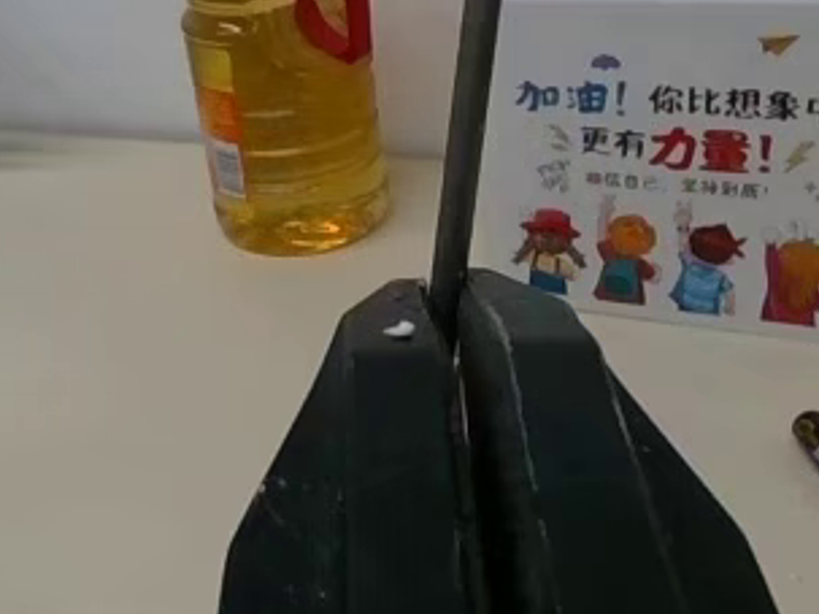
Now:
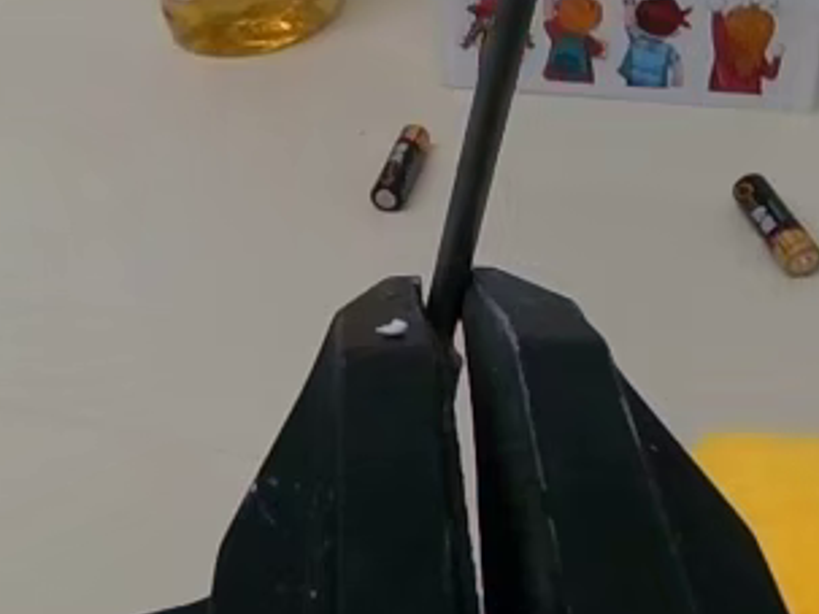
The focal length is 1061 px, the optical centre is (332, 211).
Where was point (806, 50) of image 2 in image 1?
out of view
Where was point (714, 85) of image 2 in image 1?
[767, 315]
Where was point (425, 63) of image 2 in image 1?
hidden
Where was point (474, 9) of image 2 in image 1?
[528, 226]
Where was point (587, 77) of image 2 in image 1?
[638, 298]
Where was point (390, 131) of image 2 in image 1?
hidden
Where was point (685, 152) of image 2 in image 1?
[739, 383]
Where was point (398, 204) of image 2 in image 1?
hidden
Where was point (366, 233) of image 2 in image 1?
hidden
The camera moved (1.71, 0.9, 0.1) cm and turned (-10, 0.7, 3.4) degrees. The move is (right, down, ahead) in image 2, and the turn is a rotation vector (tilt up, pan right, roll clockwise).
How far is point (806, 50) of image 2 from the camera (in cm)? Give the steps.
Same point in image 1: out of view, so can't triangulate
Depth ≈ 44.4 cm
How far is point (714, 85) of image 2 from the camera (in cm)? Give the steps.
Same point in image 1: (767, 315)
Lens distortion: small
Without the rotation = (767, 315) rotated by (10, -0.7, -3.4) degrees = (752, 104)
Parallax in x = 752 - 714 = 38 px
Pixels from centre = 752 - 332 = 420 px
Depth = (focal length · move right - pixels from centre · move ahead) / parallax = (1061 · 1.71 - 420 · 0.1) / 38 = (1814.31 - 42) / 38 = 1772.31 / 38 = 46.6 cm
